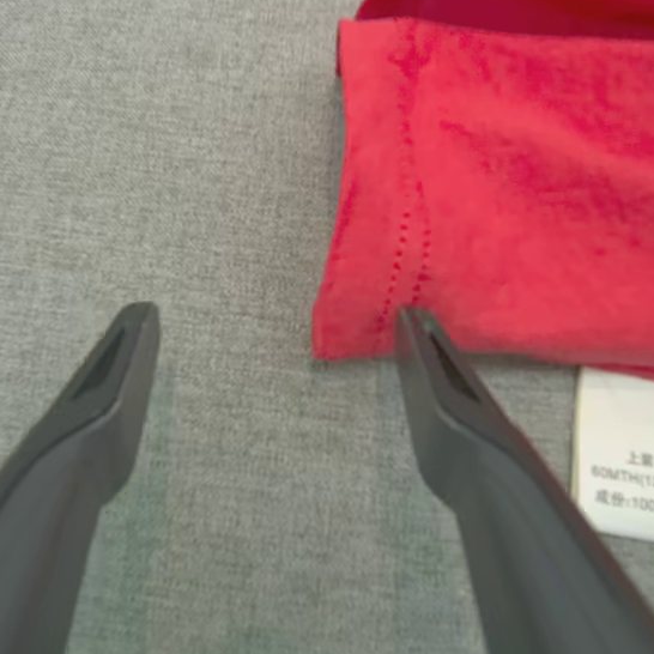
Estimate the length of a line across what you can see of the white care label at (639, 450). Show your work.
Physical span ~ 3.2 cm
Edge pixels: (634, 536), (645, 380)
Apparent span = sqrt((645 - 634)**2 + (536 - 380)**2) = 156 px
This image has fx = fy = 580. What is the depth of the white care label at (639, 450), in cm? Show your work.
Distance from the camera = focal length * physical span / apparent span = 580 * 3.2 / 156 = 11.9 cm
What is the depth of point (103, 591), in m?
0.110
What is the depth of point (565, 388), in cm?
12.2
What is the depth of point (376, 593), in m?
0.111
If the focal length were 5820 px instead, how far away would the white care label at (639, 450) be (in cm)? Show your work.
Distance from the camera = focal length * physical span / apparent span = 5820 * 3.2 / 156 = 119.4 cm
